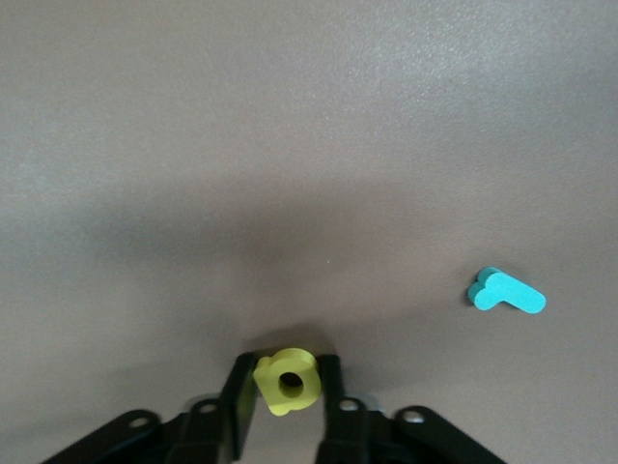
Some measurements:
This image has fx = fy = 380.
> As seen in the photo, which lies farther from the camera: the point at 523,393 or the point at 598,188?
point at 523,393
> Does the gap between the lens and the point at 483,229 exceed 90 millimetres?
yes
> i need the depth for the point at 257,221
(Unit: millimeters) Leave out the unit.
140
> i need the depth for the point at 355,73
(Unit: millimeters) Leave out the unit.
127
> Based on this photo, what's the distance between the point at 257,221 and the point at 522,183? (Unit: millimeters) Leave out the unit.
98
